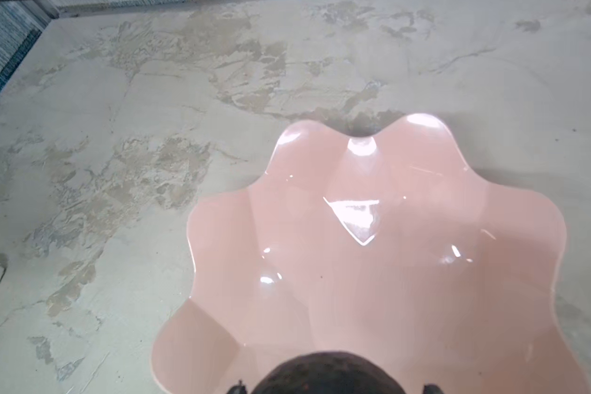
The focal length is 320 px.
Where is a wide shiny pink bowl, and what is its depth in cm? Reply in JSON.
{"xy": [390, 259], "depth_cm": 25.0}
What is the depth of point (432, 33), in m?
0.340
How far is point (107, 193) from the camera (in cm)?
35.6
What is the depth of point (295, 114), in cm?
33.9
